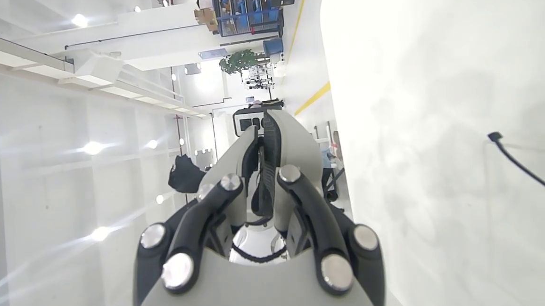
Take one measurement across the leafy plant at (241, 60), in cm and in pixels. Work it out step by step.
Actual span ~ 108.9 cm
Endpoints: (221, 69), (256, 55)
Apparent span = sqrt((256 - 221)**2 + (69 - 55)**2) = 38 px
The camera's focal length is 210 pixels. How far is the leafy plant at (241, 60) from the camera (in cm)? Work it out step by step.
Distance from the camera = focal length * actual span / apparent span = 210 * 108.9 / 38 = 601.8 cm
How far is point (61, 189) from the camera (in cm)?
391.8
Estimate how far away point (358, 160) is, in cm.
39.5
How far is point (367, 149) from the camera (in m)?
0.351
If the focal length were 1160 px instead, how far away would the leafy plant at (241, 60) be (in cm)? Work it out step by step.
Distance from the camera = focal length * actual span / apparent span = 1160 * 108.9 / 38 = 3324.3 cm
